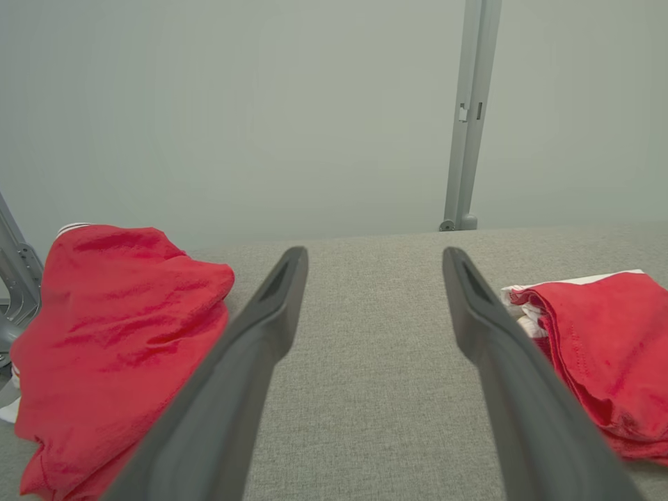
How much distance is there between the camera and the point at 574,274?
1.187 feet

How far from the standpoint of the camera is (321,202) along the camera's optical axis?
763mm

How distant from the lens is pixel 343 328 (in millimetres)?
320

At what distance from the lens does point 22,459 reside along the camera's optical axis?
9.87 inches

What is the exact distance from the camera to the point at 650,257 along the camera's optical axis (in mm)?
387

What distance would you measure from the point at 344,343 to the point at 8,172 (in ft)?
2.73

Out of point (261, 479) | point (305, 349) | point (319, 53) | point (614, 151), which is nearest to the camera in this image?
point (261, 479)

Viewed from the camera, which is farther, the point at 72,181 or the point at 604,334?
the point at 72,181

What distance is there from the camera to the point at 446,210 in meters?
0.77

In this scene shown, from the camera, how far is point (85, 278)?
32.1cm

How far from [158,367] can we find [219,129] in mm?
534

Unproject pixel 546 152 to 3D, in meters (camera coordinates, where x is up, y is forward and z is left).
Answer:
(0.220, 0.713, -0.477)

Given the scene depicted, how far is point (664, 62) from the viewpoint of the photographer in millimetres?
609

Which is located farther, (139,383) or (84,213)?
(84,213)

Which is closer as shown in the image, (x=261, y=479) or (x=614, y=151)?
(x=261, y=479)

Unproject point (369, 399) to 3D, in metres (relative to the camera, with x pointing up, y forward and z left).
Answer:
(-0.113, 0.258, -0.027)

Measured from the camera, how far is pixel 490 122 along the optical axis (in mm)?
683

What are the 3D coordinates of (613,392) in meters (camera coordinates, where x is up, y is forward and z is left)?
(-0.093, 0.205, -0.183)

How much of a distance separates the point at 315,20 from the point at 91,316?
569 millimetres

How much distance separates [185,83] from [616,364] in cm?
74.3

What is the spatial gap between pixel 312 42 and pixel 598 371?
0.64 meters

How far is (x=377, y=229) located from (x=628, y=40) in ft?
2.10

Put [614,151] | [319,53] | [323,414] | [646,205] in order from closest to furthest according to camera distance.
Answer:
1. [323,414]
2. [319,53]
3. [614,151]
4. [646,205]
